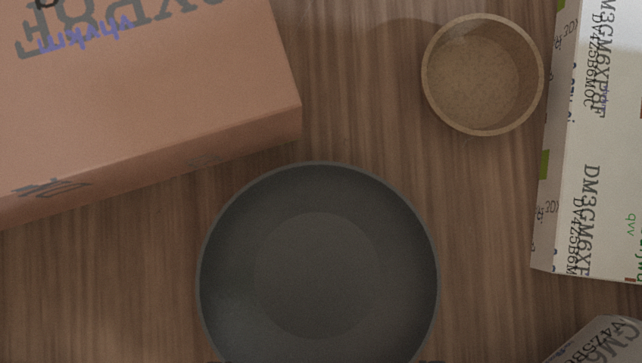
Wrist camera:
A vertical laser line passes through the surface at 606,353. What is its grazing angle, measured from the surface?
16°
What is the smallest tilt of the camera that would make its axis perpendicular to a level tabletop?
4°
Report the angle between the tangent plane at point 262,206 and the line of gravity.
50°
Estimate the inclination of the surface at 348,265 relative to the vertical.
90°
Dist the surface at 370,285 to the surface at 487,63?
115 mm
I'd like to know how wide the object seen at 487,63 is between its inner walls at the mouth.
50 mm
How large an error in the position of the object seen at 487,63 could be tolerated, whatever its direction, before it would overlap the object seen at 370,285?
38 mm
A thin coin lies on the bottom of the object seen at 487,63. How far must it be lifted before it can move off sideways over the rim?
12 mm
